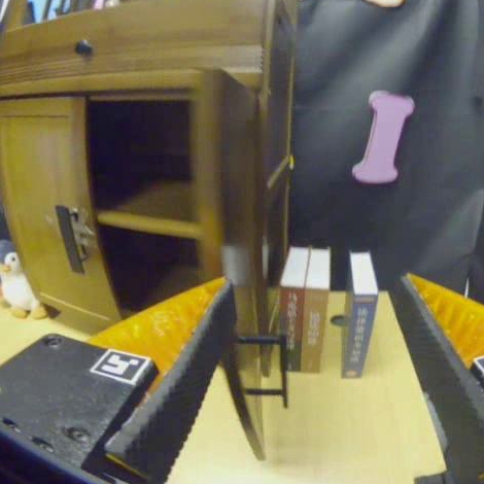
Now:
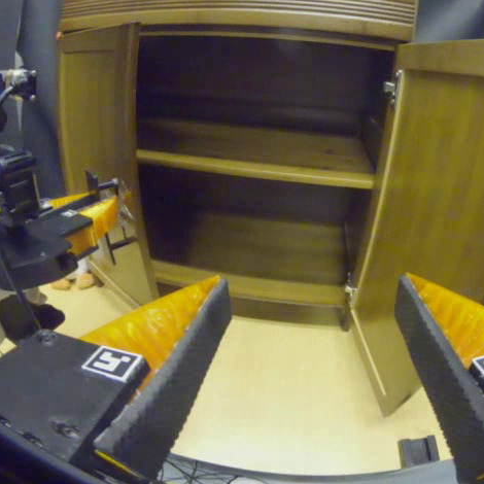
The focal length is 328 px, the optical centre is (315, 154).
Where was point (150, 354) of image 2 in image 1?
on the gripper
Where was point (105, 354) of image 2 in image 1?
on the gripper
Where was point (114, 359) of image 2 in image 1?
on the gripper
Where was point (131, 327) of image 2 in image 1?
on the gripper
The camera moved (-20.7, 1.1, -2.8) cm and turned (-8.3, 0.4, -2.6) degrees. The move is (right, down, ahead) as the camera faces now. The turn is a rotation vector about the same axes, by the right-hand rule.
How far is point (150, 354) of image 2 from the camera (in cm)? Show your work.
Match in image 1: it moves with the camera, so can't triangulate
Depth ≈ 7.5 cm
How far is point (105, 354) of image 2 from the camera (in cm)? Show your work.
Match in image 1: it moves with the camera, so can't triangulate
Depth ≈ 6.3 cm
